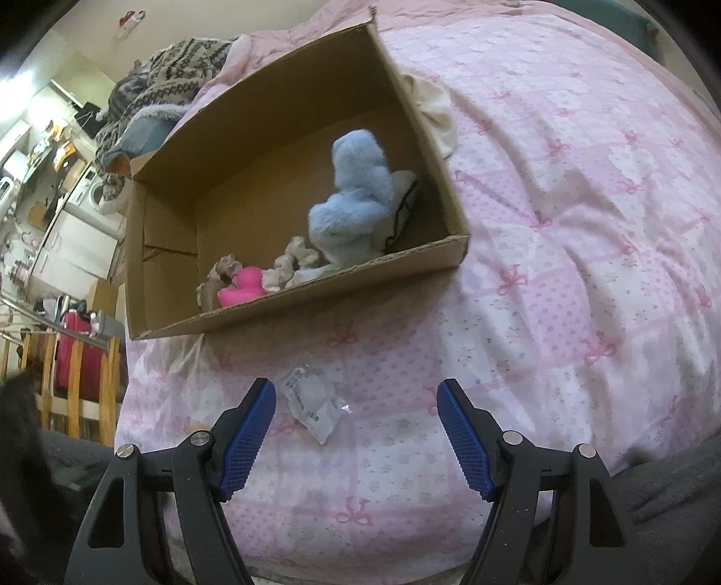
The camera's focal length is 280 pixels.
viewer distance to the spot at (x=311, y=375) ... 7.8 in
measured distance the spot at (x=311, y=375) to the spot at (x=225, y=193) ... 9.5 in
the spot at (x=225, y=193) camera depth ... 11.2 in
